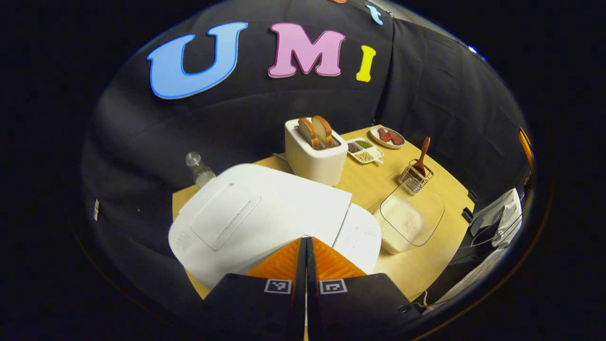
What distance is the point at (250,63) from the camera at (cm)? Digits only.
33.4
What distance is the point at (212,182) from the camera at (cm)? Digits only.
22.6
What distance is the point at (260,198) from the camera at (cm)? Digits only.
19.8
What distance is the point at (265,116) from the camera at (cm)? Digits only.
50.8
